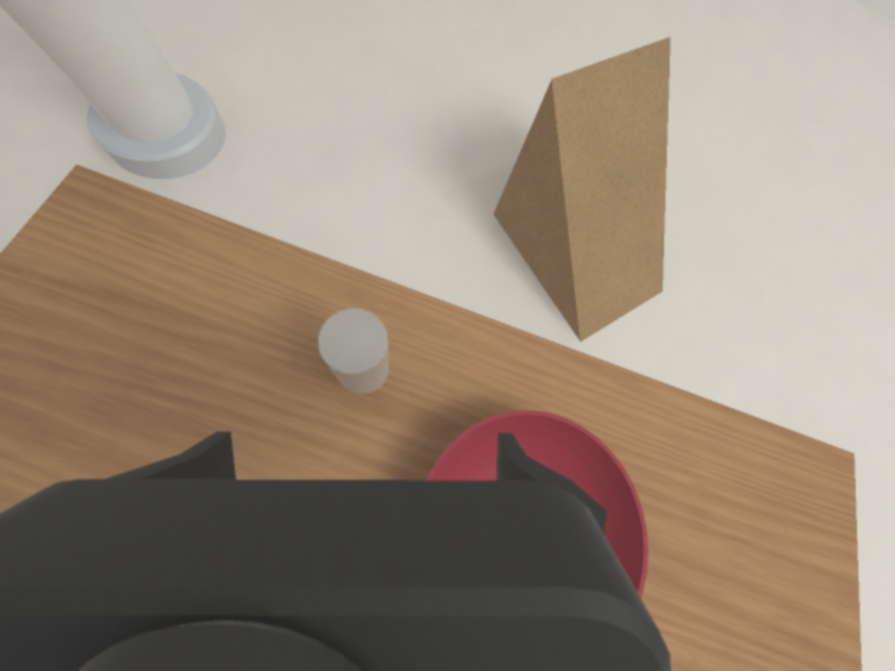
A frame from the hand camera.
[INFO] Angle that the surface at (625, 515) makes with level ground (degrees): 63°
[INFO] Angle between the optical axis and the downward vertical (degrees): 19°
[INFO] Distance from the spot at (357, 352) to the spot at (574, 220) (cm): 17.2 cm
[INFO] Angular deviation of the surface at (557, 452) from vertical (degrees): 48°
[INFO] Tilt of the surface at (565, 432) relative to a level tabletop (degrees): 63°
